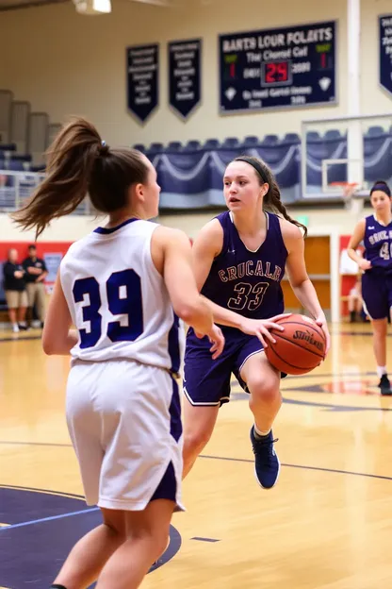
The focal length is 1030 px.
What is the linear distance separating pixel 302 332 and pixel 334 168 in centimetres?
1453

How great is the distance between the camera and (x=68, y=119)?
10.3 feet

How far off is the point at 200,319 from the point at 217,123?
20910mm

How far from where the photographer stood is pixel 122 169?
2.96m

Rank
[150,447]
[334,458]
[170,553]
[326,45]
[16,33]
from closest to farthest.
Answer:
[150,447] < [170,553] < [334,458] < [326,45] < [16,33]

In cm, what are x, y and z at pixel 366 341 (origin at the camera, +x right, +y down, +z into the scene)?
(263, 72, 1595)

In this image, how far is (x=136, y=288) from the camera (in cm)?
289

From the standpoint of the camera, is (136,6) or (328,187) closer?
(328,187)

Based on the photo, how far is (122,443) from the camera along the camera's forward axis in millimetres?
2801

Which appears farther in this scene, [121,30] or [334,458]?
[121,30]

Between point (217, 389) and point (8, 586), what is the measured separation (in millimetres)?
1310

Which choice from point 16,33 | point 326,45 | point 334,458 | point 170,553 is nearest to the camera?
point 170,553

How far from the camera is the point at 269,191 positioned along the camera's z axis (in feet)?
15.7

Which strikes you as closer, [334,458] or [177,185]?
[334,458]

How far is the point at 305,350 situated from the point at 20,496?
191 cm

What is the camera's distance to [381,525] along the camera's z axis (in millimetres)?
4707

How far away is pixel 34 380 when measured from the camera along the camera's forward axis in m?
11.2

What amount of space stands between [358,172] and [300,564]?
1459cm

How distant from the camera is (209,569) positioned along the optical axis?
13.3 ft

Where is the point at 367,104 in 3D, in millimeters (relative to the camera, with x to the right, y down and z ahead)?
(3570, -3942, 21406)

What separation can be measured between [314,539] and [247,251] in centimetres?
129

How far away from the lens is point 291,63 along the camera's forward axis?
22.4 metres

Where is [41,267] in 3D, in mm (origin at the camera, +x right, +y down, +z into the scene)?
(-2928, -510, 19594)
